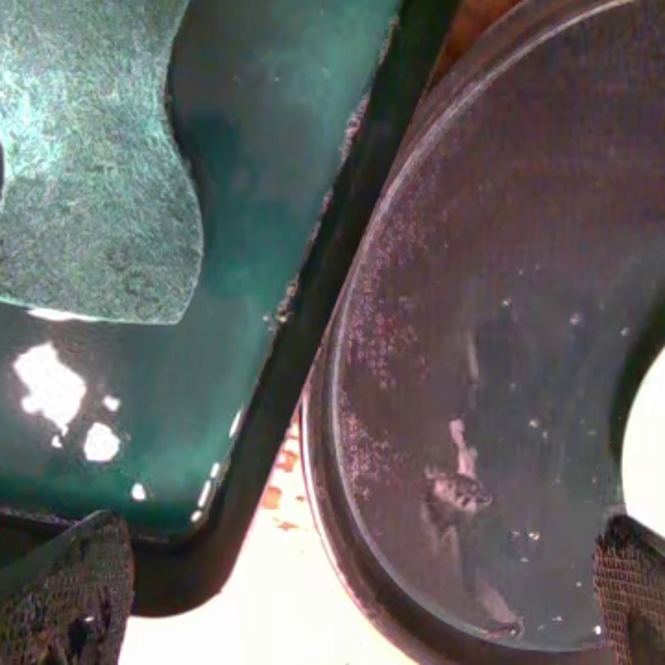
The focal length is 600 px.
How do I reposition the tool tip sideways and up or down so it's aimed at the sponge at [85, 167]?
left: 8.4 centimetres; up: 3.8 centimetres
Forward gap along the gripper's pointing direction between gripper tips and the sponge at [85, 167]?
roughly 11.4 centimetres
